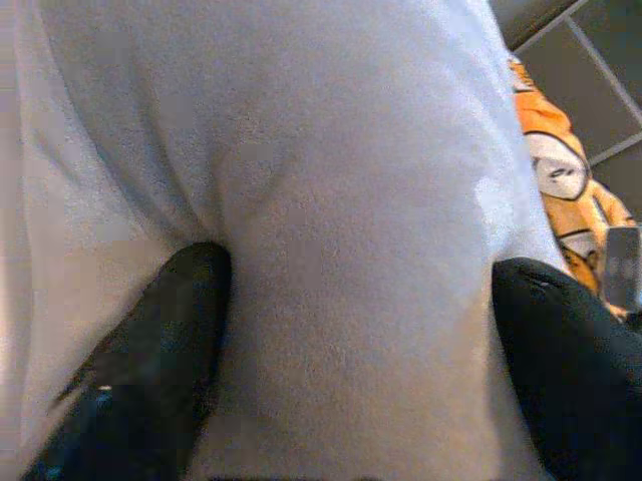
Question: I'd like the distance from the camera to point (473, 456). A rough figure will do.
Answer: 3 inches

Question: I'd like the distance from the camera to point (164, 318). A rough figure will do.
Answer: 3 inches

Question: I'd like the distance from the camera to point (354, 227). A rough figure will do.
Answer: 3 inches

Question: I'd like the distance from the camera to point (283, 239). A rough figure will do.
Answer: 3 inches

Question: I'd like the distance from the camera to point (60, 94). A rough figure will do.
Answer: 4 inches

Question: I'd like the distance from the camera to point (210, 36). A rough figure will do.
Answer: 3 inches

